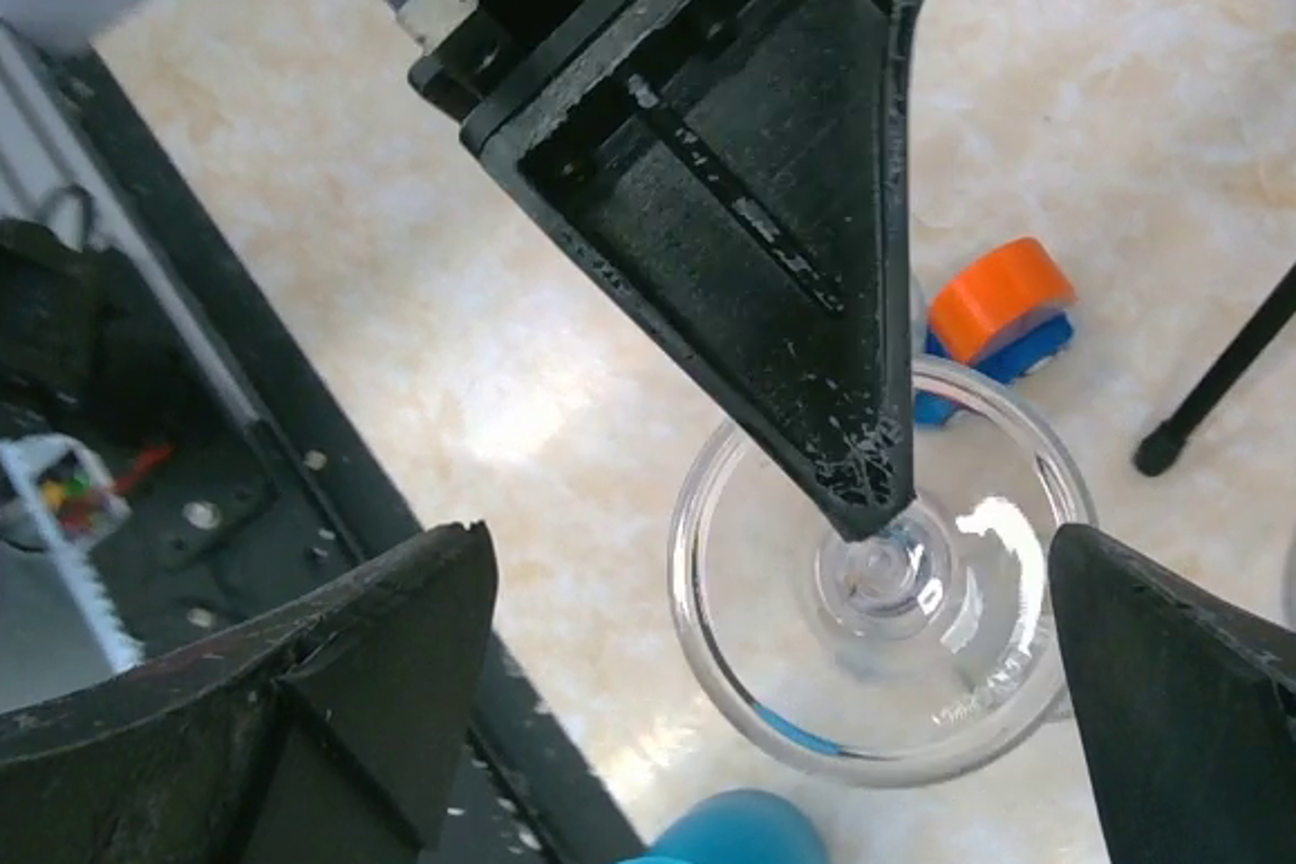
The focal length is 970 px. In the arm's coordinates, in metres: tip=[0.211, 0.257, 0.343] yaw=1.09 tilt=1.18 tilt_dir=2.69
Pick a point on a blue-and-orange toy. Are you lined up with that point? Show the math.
Blue-and-orange toy: pixel (997, 314)
Going straight down, the gripper lands at: (770, 556)
Gap right in the picture ≈ 0.078 m
Gap up in the picture ≈ 0.145 m
Picture right, in the arm's axes = (cos(yaw), sin(yaw)) = (cos(1.09), sin(1.09)) = (0.462, 0.887)
Picture up, in the arm's axes = (-sin(yaw), cos(yaw)) = (-0.887, 0.462)
Move = gap right × picture right + gap up × picture up = 0.078 × (0.462, 0.887) + 0.145 × (-0.887, 0.462) = (-0.093, 0.136) m
Target = tip + move = (0.211, 0.257) + (-0.093, 0.136) = (0.118, 0.393) m
Distance to move = √((-0.093)² + 0.136²) = 0.165 m
Lined up (within 0.02 m)? 0.165 ≥ 0.02, so no
